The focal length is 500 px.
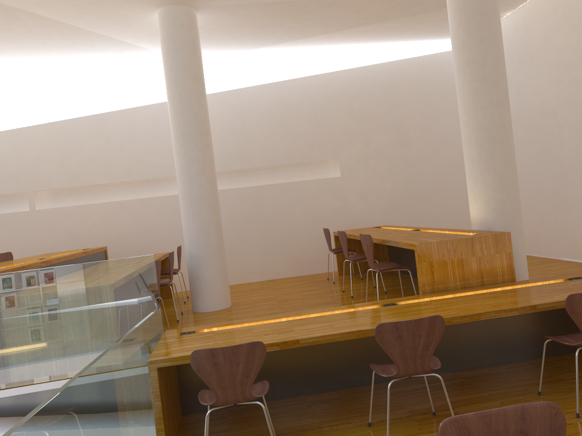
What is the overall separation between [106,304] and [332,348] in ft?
5.34

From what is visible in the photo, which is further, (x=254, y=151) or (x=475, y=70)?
(x=254, y=151)

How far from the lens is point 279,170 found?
24.8 ft

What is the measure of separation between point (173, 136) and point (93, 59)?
7.31ft

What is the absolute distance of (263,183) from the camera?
7530 millimetres

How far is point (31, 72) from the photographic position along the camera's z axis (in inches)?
270

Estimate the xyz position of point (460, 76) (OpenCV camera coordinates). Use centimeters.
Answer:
(149, -125, 445)

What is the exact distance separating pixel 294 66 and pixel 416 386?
528 centimetres

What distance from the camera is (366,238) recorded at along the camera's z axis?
430 centimetres

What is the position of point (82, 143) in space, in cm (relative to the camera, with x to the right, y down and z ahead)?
(-290, -104, 702)

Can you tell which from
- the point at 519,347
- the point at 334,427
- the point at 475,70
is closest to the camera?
the point at 334,427

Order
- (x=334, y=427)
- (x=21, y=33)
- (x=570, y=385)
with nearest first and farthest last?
(x=334, y=427) → (x=570, y=385) → (x=21, y=33)

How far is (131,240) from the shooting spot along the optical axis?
7.10 meters

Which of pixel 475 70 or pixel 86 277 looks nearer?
pixel 86 277

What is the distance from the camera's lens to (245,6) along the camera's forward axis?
5516 mm

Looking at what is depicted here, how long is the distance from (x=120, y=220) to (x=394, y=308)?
484 cm

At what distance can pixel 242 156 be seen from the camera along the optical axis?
7276mm

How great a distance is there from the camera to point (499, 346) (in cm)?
381

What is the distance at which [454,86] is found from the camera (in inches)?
301

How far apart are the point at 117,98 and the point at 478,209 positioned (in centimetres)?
523

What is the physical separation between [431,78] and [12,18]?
5558 mm

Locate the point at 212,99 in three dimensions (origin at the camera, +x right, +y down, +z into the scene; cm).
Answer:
(-113, -170, 723)

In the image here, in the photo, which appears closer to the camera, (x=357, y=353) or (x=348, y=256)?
(x=357, y=353)
